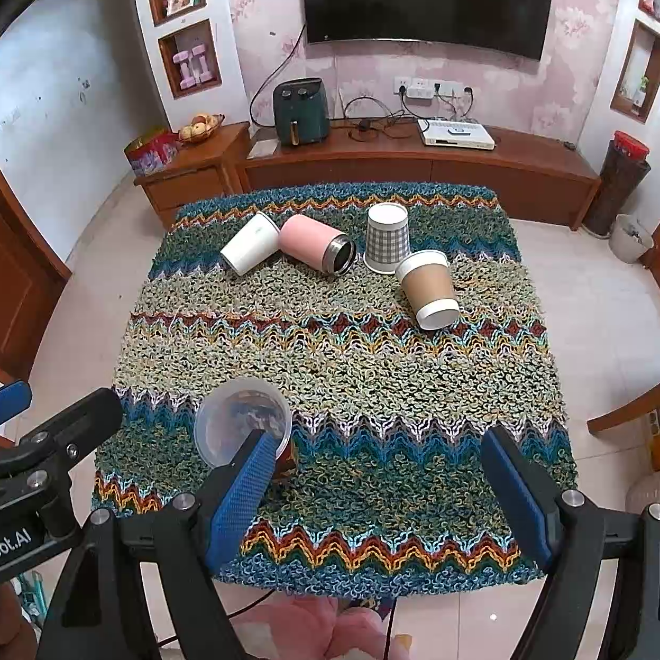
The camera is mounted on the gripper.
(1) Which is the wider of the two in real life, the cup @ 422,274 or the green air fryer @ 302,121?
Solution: green air fryer
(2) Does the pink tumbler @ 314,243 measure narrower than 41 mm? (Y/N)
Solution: N
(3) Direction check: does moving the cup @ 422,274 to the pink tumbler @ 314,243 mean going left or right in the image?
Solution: left
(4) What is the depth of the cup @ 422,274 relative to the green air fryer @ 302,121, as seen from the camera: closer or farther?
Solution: closer
